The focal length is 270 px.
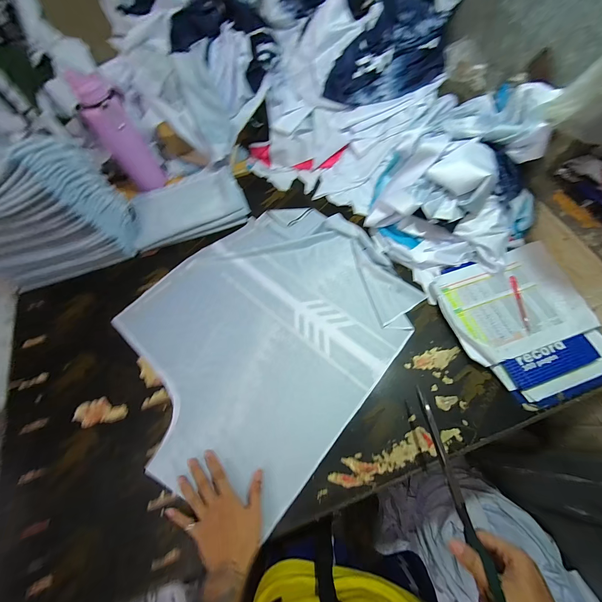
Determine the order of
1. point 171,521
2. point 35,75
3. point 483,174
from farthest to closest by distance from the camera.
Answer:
point 35,75, point 483,174, point 171,521

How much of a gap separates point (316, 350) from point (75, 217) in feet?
1.941

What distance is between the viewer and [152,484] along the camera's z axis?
50.5 cm

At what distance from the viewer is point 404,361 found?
580mm

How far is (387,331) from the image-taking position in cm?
61.4

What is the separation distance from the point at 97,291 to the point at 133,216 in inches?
9.58

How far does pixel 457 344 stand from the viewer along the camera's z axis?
1.915ft

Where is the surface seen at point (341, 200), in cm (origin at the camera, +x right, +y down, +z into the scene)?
(11.4, -28.8, 77.5)

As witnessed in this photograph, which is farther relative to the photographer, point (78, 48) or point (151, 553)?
point (78, 48)

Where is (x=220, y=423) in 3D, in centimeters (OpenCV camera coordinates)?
(-16.2, 24.6, 54.5)

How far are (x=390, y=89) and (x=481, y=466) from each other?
4.080ft

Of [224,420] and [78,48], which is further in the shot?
[78,48]

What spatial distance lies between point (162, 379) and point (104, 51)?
1.102 metres

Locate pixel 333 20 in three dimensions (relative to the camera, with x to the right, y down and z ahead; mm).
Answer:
(79, -693, 673)

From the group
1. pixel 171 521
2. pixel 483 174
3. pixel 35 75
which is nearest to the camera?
pixel 171 521

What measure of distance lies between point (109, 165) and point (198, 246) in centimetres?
39.9

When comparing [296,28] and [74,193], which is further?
[296,28]

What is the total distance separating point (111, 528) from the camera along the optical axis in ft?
1.576

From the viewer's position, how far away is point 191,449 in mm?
525

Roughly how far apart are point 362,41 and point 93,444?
3.604 ft

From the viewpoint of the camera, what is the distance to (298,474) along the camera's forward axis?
50.6 cm

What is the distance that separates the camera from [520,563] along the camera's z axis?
1.094 ft

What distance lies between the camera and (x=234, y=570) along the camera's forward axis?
15.08 inches
